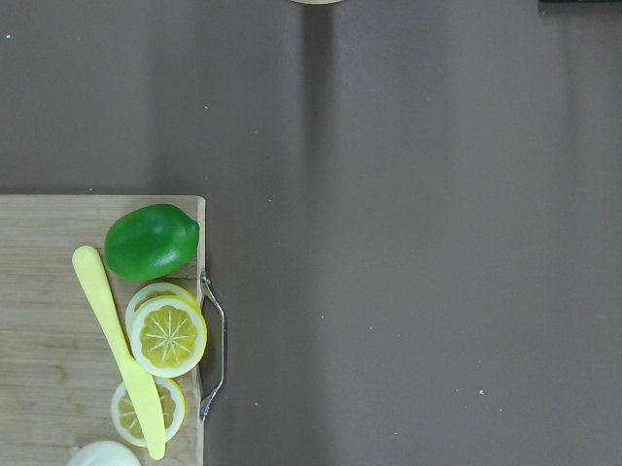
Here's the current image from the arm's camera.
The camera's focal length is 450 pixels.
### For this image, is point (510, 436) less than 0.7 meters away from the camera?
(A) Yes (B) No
(A) Yes

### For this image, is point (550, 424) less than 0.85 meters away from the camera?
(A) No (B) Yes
(B) Yes

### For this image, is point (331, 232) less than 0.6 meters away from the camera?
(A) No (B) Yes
(B) Yes

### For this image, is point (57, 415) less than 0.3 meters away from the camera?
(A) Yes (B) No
(B) No

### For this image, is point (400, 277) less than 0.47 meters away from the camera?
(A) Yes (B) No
(A) Yes

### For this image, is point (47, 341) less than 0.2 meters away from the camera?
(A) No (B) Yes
(A) No

